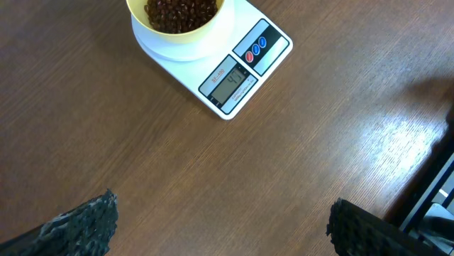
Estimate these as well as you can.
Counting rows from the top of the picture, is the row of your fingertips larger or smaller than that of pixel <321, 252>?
smaller
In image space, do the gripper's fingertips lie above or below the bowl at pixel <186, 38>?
below
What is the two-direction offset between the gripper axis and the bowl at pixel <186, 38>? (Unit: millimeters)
left 48 millimeters and up 48 millimeters
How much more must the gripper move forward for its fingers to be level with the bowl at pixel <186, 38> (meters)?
about 0.223 meters
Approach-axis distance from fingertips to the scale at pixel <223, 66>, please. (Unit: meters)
about 0.254 meters
